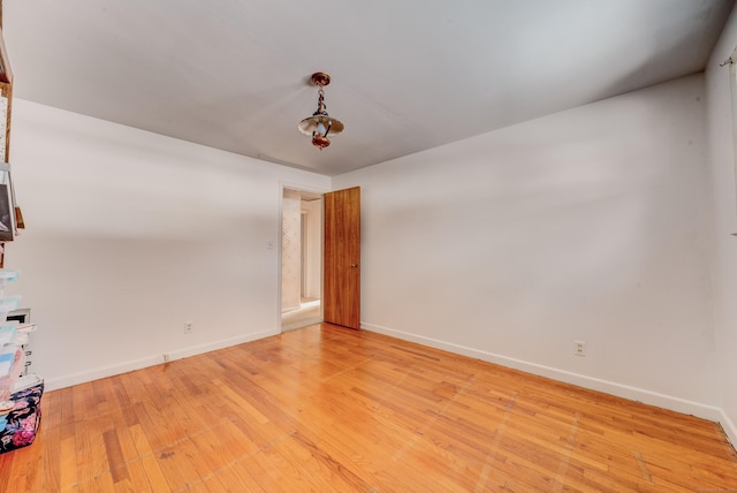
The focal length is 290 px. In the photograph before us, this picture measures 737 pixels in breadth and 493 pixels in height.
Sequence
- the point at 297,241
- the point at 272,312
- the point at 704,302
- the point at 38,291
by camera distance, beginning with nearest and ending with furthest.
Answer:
the point at 704,302 < the point at 38,291 < the point at 272,312 < the point at 297,241

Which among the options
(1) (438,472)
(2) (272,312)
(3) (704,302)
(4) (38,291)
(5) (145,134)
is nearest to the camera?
(1) (438,472)

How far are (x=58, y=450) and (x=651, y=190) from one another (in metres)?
4.24

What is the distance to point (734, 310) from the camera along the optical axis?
164 centimetres

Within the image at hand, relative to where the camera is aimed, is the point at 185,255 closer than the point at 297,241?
Yes

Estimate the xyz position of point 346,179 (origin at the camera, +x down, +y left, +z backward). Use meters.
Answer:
(-1.04, 0.35, -4.42)

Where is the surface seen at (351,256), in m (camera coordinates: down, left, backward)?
(0.14, 0.25, -4.18)

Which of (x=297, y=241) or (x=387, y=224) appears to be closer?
(x=387, y=224)

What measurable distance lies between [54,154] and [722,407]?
5.26 m

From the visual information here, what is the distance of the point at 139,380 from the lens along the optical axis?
2.52 m

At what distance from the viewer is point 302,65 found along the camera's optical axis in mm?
1851

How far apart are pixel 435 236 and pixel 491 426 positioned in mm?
1975

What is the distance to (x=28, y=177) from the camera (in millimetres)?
2275

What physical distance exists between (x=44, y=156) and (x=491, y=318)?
13.8ft

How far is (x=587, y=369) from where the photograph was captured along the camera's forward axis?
2.36m

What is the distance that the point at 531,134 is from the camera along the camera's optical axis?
2.68 metres

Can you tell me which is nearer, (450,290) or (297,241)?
(450,290)

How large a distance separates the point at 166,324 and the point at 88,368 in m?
0.63

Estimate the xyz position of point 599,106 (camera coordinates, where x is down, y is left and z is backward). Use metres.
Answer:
(-1.14, -1.89, -2.33)

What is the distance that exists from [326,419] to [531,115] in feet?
9.94

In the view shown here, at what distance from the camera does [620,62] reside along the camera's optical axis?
1.87m

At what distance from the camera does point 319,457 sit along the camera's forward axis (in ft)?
5.26

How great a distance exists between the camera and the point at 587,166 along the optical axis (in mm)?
2375
